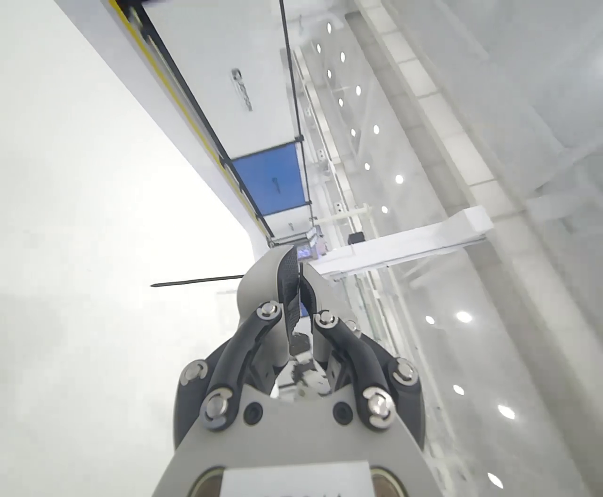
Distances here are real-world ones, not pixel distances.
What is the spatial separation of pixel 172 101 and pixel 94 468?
237.1 centimetres

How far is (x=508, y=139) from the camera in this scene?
2.140 m

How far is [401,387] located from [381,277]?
194.69 inches

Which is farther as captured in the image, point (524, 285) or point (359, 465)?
point (524, 285)

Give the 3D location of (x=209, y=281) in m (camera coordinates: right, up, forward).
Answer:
(-0.183, -0.038, 0.441)

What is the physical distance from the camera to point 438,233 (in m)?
2.935

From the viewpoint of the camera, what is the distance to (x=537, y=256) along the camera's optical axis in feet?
7.071

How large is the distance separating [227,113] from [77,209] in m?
2.310

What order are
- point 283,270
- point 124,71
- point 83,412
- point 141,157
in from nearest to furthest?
1. point 283,270
2. point 83,412
3. point 141,157
4. point 124,71

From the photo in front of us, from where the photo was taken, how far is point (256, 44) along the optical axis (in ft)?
5.295

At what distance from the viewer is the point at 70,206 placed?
0.201 m

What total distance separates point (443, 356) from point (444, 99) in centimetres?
387.2

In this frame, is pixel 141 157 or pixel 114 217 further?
pixel 141 157

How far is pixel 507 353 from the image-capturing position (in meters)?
2.521

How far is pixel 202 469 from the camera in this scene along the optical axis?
49 millimetres

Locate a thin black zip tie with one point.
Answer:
(198, 280)

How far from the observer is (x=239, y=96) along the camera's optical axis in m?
1.900

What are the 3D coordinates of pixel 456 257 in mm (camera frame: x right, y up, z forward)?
(2303, 90, 3091)
